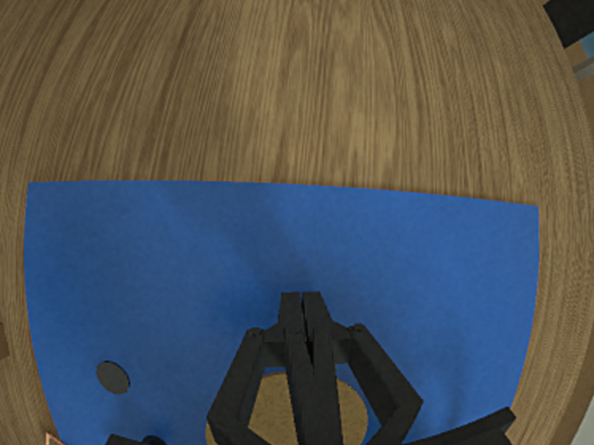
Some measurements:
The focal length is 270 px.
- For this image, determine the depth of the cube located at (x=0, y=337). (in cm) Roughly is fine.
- Around 11cm.
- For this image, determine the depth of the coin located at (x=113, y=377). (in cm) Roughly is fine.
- Around 12cm.
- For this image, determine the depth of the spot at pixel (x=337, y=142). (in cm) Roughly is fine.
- Around 15cm.
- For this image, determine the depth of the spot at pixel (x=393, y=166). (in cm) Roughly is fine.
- Around 16cm.
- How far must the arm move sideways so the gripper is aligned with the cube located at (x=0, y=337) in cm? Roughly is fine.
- About 22cm to the left.
